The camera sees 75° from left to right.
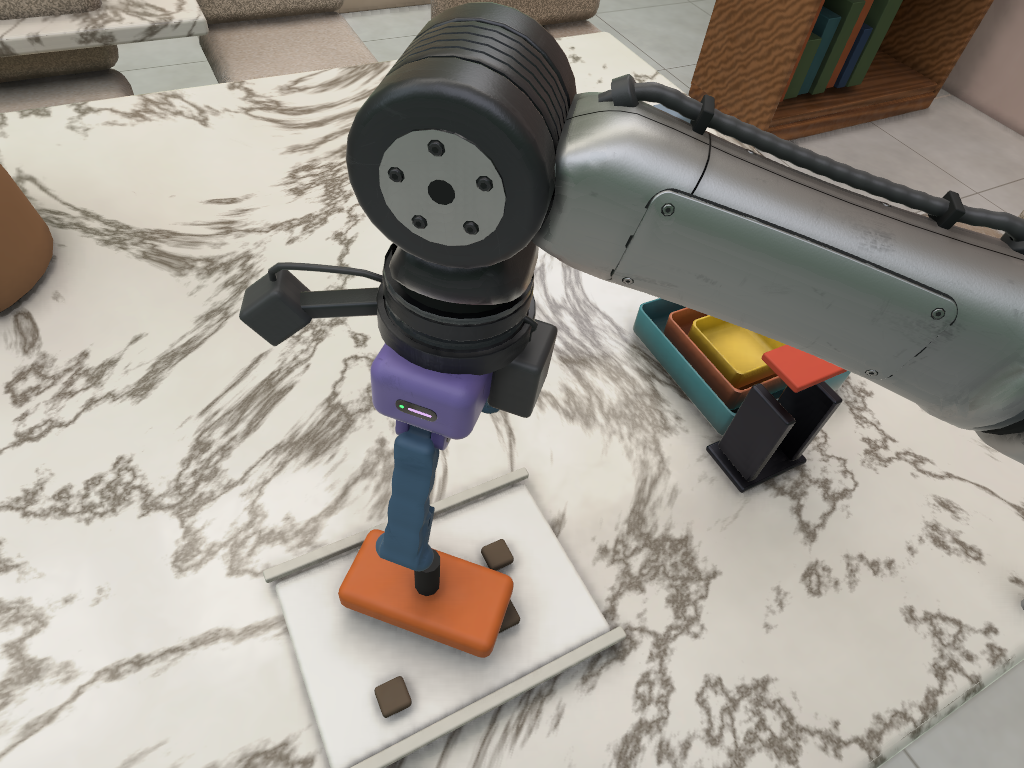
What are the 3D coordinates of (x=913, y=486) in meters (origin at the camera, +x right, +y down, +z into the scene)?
(0.419, 0.107, 0.693)

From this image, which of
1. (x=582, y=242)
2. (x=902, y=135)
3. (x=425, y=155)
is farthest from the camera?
(x=902, y=135)

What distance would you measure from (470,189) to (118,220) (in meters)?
0.81

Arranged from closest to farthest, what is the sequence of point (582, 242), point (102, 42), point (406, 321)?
point (582, 242) → point (406, 321) → point (102, 42)

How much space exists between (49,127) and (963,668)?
128.1 centimetres

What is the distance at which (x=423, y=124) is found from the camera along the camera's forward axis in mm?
195

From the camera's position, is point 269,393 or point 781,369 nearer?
point 781,369

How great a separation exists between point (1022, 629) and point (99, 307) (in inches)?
38.83

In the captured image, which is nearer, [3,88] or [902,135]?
[3,88]

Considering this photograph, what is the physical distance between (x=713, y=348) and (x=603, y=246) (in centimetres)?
55.4

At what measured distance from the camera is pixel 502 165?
200 millimetres

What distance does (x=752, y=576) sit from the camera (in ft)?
2.00

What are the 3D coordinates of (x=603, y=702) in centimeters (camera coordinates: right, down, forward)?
(7.3, 25.4, 52.9)

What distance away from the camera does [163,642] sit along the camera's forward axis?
1.730ft

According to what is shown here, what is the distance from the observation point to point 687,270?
225mm

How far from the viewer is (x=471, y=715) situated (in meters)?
0.50

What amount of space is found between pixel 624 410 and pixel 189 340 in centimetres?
48.1

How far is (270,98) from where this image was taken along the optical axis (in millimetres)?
1064

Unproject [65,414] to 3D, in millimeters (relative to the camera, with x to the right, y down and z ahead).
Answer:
(-439, 30, 653)

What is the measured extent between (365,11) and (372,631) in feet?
10.42

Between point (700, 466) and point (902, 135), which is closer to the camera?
point (700, 466)

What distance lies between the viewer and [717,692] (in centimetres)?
54.2

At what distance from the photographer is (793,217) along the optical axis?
0.697ft
